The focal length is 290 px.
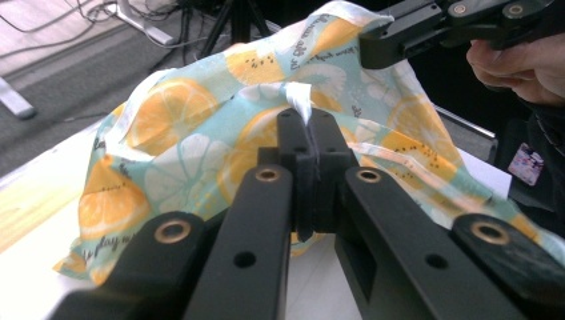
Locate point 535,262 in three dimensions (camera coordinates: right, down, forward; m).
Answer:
(0.046, 0.019, 0.053)

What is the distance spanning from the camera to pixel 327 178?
0.083m

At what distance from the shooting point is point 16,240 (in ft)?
1.141

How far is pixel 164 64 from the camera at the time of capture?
4.960 feet

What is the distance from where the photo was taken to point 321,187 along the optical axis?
83 mm

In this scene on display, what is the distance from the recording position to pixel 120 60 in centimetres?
147.7

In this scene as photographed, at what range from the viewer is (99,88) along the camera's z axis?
1343 mm

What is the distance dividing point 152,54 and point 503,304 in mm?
1778

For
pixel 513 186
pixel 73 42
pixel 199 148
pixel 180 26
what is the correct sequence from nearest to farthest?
pixel 199 148 → pixel 513 186 → pixel 73 42 → pixel 180 26

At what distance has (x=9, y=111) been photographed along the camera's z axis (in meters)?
1.187

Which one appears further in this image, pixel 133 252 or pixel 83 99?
pixel 83 99

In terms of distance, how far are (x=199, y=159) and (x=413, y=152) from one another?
0.101m

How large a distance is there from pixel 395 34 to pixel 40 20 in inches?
81.90

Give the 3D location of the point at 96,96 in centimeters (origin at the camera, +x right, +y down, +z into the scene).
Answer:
(-85.0, -29.0, 131.2)

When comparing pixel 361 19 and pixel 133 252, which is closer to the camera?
pixel 133 252

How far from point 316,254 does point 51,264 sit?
0.307m

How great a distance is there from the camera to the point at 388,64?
6.18 inches
